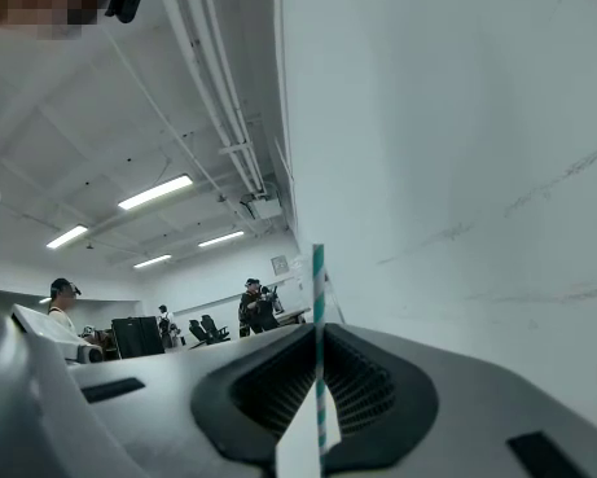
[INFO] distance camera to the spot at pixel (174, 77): 169.5 cm
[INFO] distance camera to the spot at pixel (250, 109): 234.7 cm
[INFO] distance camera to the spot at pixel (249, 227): 502.2 cm
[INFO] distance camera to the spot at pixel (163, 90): 178.0 cm
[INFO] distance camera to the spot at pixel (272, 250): 508.0 cm
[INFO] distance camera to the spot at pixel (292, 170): 180.8 cm
